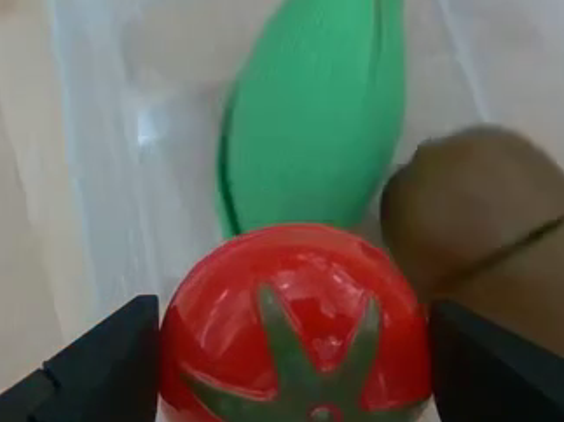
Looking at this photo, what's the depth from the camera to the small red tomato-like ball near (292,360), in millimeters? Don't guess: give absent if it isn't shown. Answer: 94 mm
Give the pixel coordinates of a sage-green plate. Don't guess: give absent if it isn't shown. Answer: absent
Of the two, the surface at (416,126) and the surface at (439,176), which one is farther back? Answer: the surface at (416,126)
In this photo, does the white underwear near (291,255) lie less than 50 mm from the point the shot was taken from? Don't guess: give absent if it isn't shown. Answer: absent
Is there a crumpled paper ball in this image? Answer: no
